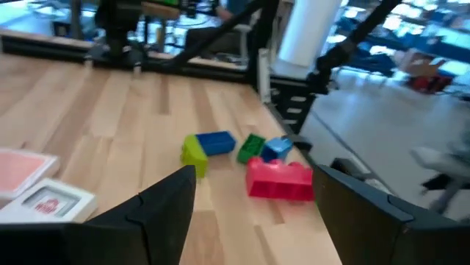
Which way should the white card pack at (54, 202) slide to reach the farther side edge of the photo, left or right?
(1) right (2) left
(1)
Which side of the blue brick at (217, 142) would I tap, left or right as seen in the image, to move it closer to the white card pack?
(1) right (2) left
(1)
In the OpenGL convention, where the camera looks down the negative z axis, which object has a z value nearer to zero, the white card pack or the blue brick at (217, 142)?
(1) the white card pack (2) the blue brick
(1)
